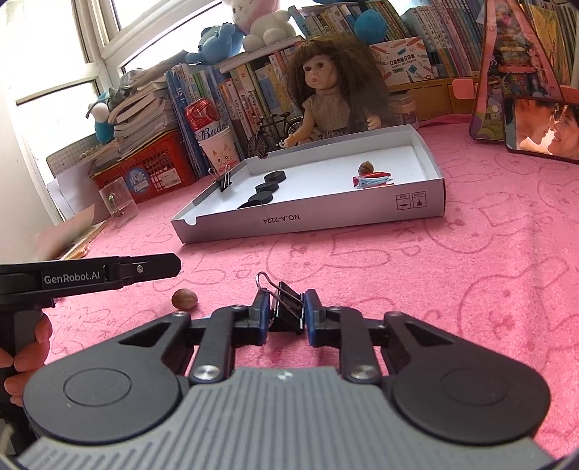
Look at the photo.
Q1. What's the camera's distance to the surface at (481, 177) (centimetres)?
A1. Roughly 23.9 centimeters from the viewpoint.

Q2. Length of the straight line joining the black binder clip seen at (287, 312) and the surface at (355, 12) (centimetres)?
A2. Best guess: 63.6 centimeters.

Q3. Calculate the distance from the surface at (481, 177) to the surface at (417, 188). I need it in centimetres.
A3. Roughly 11.7 centimeters.

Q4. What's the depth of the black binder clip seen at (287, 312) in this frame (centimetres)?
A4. Roughly 14.1 centimeters from the viewpoint.

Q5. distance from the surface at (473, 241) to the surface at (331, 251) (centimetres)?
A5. Best guess: 11.7 centimeters.

